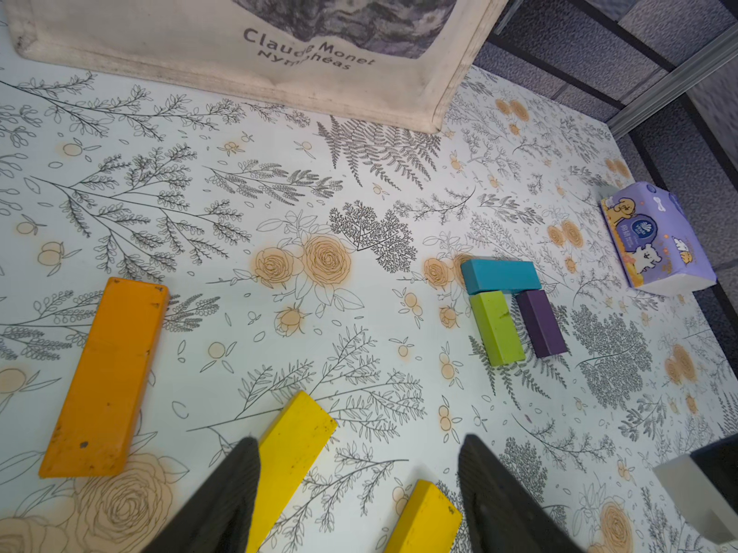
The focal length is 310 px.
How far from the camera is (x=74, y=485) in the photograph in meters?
0.14

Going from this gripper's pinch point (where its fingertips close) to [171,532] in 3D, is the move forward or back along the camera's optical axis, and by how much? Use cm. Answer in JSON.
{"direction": "back", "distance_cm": 3.5}

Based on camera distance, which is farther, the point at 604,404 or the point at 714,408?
the point at 714,408

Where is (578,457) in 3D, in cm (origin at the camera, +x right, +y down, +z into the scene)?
(18.4, 15.0, 28.5)

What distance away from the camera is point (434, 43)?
240 mm

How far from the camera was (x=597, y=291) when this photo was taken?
40.2cm

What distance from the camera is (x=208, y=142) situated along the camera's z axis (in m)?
0.23

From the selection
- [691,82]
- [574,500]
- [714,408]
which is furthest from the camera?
[691,82]

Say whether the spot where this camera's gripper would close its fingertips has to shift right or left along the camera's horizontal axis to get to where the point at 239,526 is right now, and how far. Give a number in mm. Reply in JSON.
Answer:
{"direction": "left", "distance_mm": 30}

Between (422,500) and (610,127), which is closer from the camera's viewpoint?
(422,500)

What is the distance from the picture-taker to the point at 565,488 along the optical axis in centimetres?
26.5

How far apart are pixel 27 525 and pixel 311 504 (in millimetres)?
127

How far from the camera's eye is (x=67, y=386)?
14.8 centimetres

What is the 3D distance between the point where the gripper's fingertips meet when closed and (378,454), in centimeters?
12.6

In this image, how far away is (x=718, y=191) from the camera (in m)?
0.57

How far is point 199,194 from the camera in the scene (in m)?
0.21

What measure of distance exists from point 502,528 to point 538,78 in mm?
690

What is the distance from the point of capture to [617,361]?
1.206ft

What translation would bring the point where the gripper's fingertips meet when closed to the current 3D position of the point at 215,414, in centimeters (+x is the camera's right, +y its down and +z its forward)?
(-8.2, 2.3, 7.6)

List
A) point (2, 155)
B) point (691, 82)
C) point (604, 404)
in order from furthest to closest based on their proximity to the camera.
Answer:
point (691, 82) → point (604, 404) → point (2, 155)

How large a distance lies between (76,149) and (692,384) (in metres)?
0.68

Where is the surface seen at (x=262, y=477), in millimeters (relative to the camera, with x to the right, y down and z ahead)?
(-55, 97, 159)

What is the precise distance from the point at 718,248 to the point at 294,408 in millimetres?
767

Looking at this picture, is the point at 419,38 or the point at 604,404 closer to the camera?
the point at 419,38

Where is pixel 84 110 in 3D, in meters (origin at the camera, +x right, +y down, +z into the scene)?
(-0.189, -0.103, 0.196)

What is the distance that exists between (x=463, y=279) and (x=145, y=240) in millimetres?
257

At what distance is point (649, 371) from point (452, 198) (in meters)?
0.31
